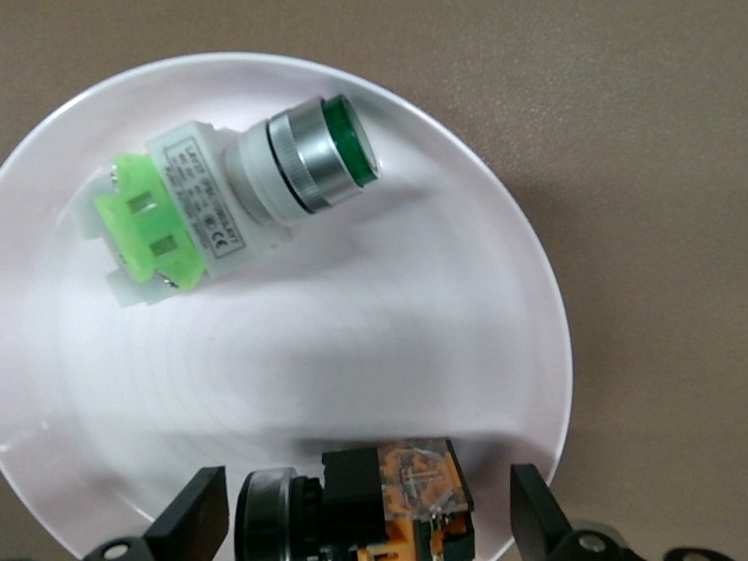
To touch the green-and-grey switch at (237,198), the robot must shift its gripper 3.0 centimetres to the left, 8.9 centimetres up and 3.4 centimetres back.
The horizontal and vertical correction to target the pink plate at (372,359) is 0.2 centimetres to the right and 4.0 centimetres up.
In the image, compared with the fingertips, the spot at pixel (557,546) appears lower.
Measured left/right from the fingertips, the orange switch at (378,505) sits 0.5 centimetres to the right.
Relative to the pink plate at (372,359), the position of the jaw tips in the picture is lower.
